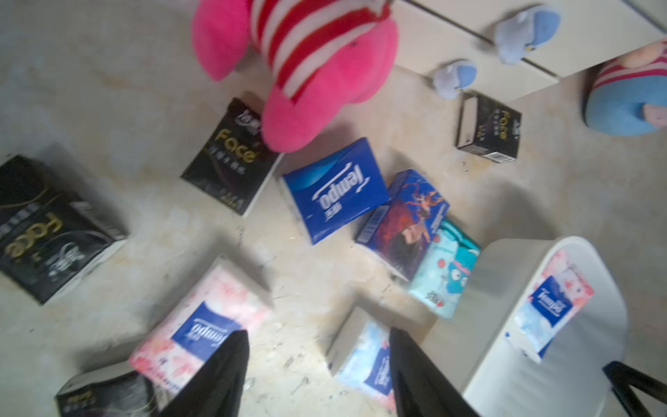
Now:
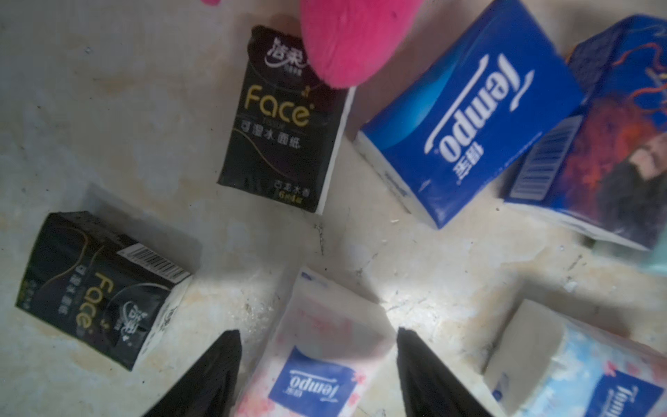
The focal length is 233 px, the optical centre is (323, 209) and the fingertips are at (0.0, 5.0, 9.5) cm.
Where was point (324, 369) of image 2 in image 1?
[220, 321]
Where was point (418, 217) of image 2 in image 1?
[306, 239]
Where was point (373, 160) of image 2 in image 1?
[285, 195]
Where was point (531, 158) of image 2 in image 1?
[369, 222]
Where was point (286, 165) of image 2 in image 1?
[231, 181]
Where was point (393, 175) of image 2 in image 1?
[294, 207]
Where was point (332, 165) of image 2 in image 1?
[260, 190]
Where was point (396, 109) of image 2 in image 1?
[303, 172]
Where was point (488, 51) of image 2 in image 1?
[351, 161]
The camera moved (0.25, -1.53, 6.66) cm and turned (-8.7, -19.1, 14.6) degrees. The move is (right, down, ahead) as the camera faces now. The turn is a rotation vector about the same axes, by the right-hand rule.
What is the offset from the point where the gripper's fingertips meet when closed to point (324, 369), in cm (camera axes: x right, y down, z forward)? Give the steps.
In image 1: (220, 321)
Lens distortion: small
Without the rotation = (220, 321) rotated by (8.7, 19.1, -14.6) degrees = (329, 285)
Disparity in y = 285 − 369 = -84 px
Pixels from centre = 285 − 209 = 76 px
Depth = (focal length × move down − pixels from centre × move ahead) / disparity = (233 × (-1.53) − 76 × 6.66) / (-84) = (-356.49 − 506.16) / (-84) = -862.65 / (-84) = 10.3 cm
Right of the camera ≈ 0.1 cm
Down from the camera ≈ 6.6 cm
From the fingertips = (right, down, depth) − fingertips = (0.1, 6.6, 10.3) − (0.0, 5.0, 9.5) = (0.1, 1.6, 0.8) cm
Between the fingers? maybe
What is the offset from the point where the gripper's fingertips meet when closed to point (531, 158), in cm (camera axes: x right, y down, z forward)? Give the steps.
In image 1: (369, 222)
Lens distortion: small
Without the rotation = (369, 222) rotated by (8.7, 19.1, -14.6) degrees = (456, 161)
Disparity in x = 456 − 531 = -75 px
Pixels from centre = 456 − 323 = 133 px
Depth = (focal length × move right − pixels from centre × move ahead) / disparity = (233 × 0.25 − 133 × 6.66) / (-75) = (58.25 − 885.78) / (-75) = -827.53 / (-75) = 11.0 cm
Right of the camera ≈ 9.9 cm
Down from the camera ≈ -2.2 cm
From the fingertips = (right, down, depth) − fingertips = (9.9, -2.2, 11.0) − (0.0, 5.0, 9.5) = (9.9, -7.2, 1.5) cm
Between the fingers? no
